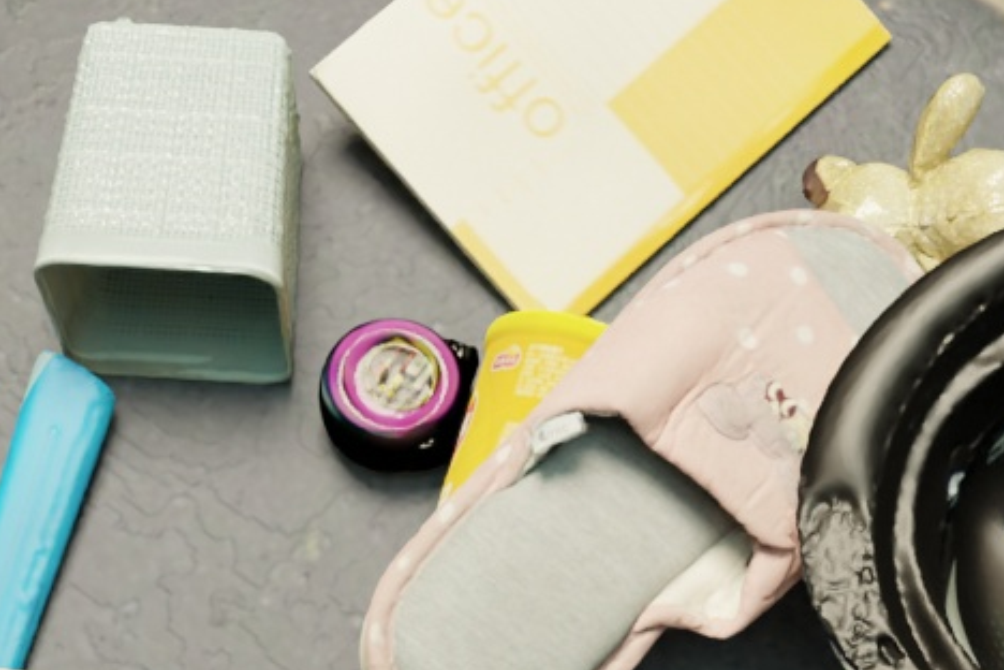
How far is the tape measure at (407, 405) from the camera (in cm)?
76.0
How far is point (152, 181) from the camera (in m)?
0.71
